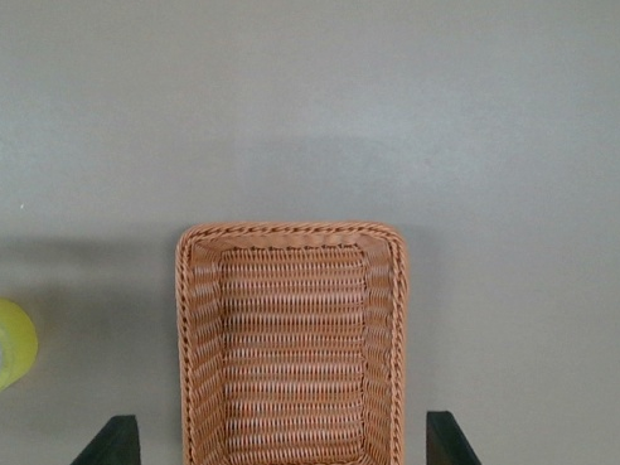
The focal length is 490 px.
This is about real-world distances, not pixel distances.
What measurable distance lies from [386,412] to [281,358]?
0.442ft

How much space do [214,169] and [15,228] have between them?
24.4 cm

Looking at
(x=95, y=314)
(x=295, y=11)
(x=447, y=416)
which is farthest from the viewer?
(x=95, y=314)

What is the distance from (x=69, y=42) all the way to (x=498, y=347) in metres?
0.606

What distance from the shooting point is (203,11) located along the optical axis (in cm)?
54.3

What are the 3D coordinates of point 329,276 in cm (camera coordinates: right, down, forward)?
(2.3, 5.1, 56.5)

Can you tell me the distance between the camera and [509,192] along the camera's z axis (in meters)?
0.558

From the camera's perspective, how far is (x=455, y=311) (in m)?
0.573

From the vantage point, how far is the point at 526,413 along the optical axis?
1.917ft

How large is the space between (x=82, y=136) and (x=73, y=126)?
15mm

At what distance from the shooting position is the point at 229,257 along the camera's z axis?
1.854ft

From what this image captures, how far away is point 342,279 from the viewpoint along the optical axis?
0.565 metres

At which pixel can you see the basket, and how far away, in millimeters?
(292, 367), 576 millimeters

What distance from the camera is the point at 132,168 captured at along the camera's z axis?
561 mm

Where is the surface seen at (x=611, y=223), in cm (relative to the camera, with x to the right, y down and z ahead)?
(35.2, -1.0, 56.0)

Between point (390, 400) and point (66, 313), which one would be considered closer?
point (390, 400)

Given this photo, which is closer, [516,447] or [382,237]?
[382,237]

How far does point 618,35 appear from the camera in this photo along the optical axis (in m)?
0.538
